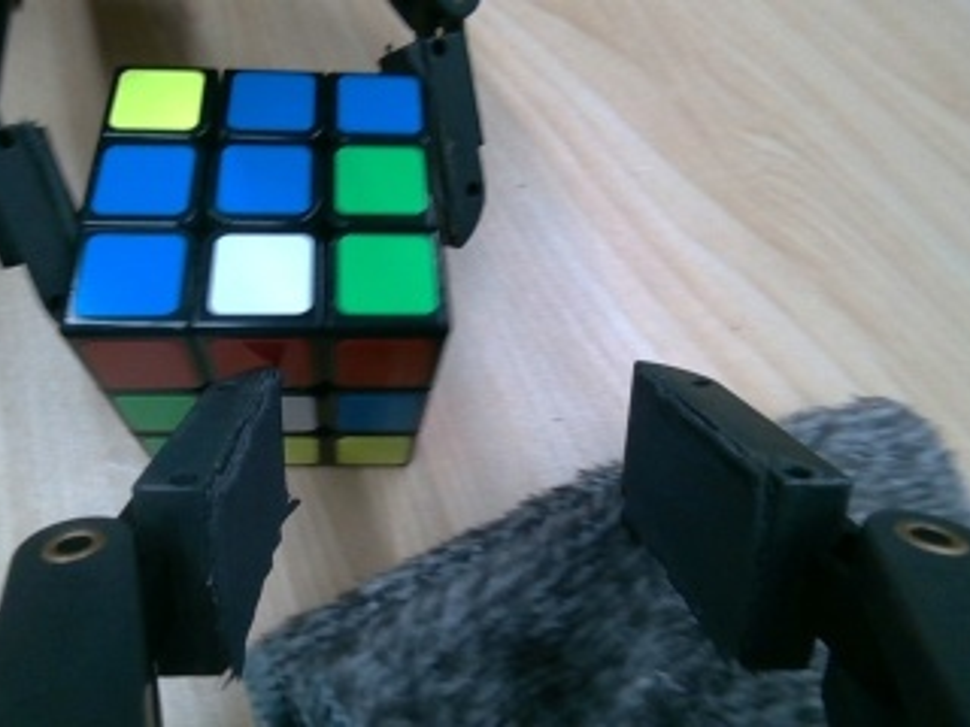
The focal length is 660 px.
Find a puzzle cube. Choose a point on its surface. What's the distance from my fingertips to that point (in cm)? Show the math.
Where the fingertips would meet: at (451, 401), depth ≈ 11.2 cm
Puzzle cube: at (265, 265), depth ≈ 8.4 cm
Forward = object depth − fingertip depth = 8.4 − 11.2 = -2.8 cm
Right of the fingertips ≈ -2.6 cm
Down from the fingertips ≈ -1.9 cm
Straight-line distance = √(forward² + right² + down²) = √((-2.8)² + (-2.6)² + (-1.9)²) = 4.3 cm
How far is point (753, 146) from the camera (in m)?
0.20
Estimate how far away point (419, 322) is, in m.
0.08
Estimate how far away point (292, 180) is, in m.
0.09
